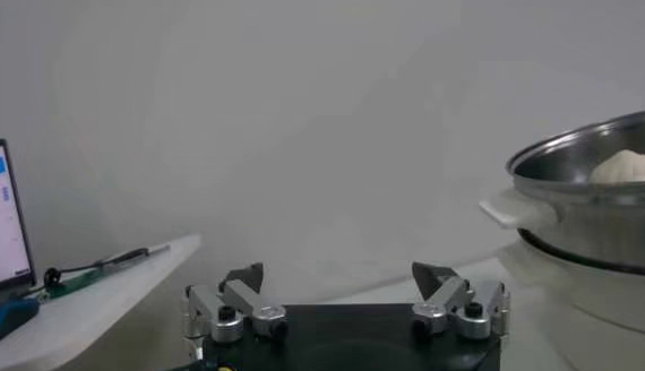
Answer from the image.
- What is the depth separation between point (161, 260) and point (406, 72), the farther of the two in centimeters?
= 8.5
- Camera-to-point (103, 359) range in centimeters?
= 78.7
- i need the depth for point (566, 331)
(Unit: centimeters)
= 37.6
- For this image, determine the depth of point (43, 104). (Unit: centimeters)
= 69.6
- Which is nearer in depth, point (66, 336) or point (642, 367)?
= point (642, 367)
